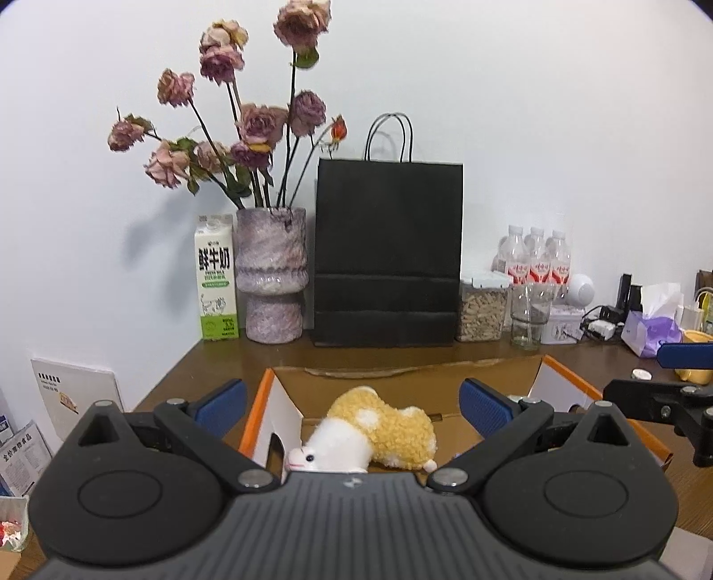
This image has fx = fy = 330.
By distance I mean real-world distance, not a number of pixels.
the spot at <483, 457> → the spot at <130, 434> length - 0.09 meters.
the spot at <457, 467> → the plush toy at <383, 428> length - 0.22 meters.
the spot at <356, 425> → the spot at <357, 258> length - 0.34 meters.
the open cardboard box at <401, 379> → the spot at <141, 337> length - 0.67 meters.
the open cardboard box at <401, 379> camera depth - 0.35 meters.
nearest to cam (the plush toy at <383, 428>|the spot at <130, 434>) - The spot at <130, 434>.
